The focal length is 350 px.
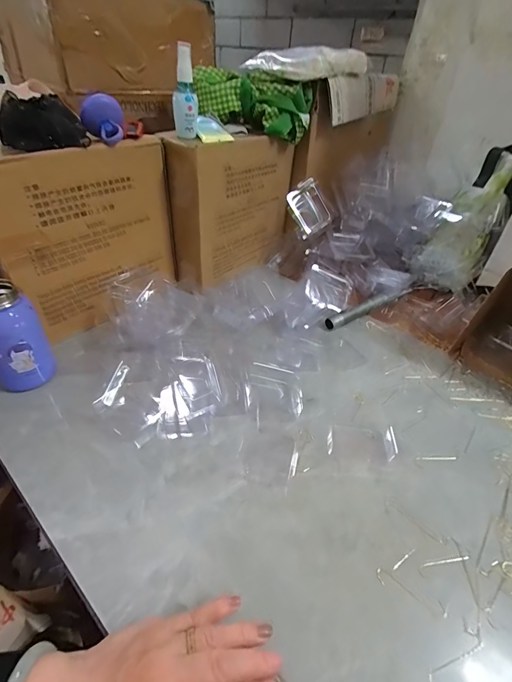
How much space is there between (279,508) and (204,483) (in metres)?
0.09

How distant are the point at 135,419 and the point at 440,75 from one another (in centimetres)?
99.6

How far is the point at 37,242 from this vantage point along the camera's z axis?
476 millimetres

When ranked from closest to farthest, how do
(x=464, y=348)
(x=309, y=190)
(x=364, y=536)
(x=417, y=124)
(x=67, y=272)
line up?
(x=364, y=536), (x=67, y=272), (x=464, y=348), (x=309, y=190), (x=417, y=124)

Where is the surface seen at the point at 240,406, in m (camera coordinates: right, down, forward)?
(-0.022, 0.091, 0.485)

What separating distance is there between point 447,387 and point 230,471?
37.0 cm

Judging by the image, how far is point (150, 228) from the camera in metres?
0.61

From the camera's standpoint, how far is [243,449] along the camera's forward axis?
44.1 centimetres

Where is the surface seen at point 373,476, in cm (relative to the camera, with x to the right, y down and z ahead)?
(14.2, 16.3, 41.8)

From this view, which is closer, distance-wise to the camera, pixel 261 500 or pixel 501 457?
pixel 261 500

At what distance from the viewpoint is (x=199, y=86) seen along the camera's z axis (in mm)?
642

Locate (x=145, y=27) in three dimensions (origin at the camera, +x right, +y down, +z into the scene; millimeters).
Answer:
(-209, -596, 659)

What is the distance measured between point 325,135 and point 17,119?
569 millimetres

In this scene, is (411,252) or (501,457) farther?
(411,252)

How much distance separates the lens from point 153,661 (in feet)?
0.81

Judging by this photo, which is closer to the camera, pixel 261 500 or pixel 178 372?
pixel 261 500

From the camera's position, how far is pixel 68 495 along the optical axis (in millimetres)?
375

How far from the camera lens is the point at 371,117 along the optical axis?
820 millimetres

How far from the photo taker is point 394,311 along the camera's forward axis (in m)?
0.73

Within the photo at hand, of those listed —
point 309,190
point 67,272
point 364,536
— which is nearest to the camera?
point 364,536

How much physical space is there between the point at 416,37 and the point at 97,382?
1.02 m

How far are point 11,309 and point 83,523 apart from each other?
10.40 inches

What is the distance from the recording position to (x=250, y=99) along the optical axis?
2.102ft
